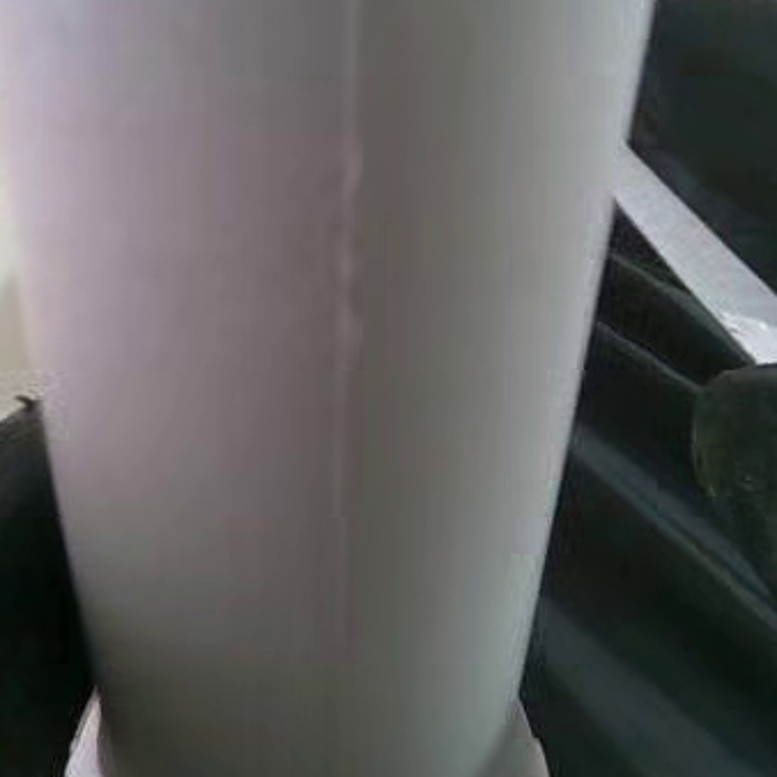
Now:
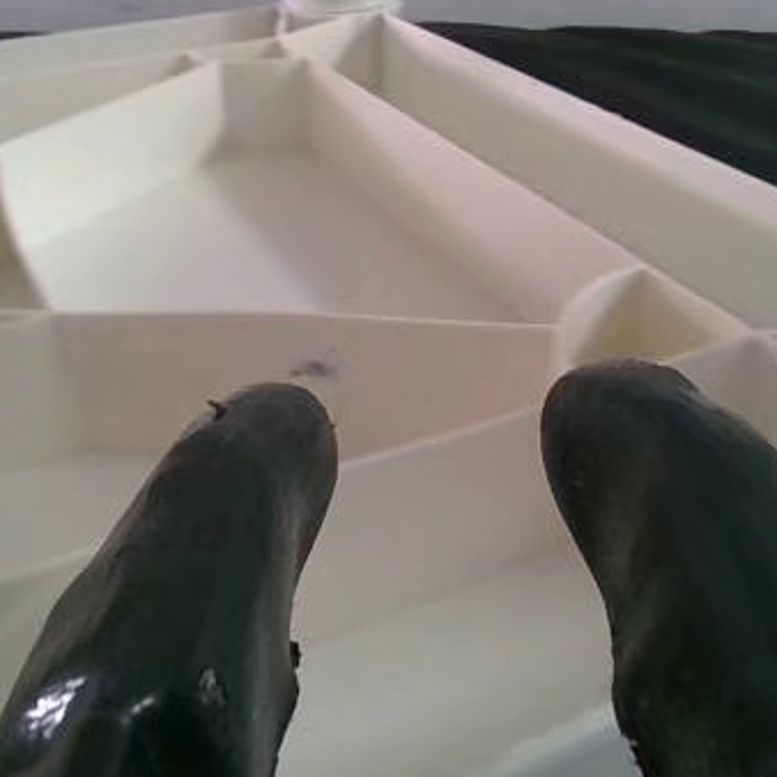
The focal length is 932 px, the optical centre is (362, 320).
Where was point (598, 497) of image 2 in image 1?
on the gripper
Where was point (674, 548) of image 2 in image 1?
on the gripper
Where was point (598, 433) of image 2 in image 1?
on the gripper
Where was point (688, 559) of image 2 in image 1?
on the gripper
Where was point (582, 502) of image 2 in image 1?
on the gripper
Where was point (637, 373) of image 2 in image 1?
on the gripper
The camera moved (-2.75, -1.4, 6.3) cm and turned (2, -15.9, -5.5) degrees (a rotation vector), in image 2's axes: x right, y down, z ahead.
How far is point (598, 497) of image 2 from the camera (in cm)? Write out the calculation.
In image 1: it moves with the camera, so can't triangulate
Depth ≈ 8.4 cm
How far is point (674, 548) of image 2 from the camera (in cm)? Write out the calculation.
In image 1: it moves with the camera, so can't triangulate
Depth ≈ 7.2 cm
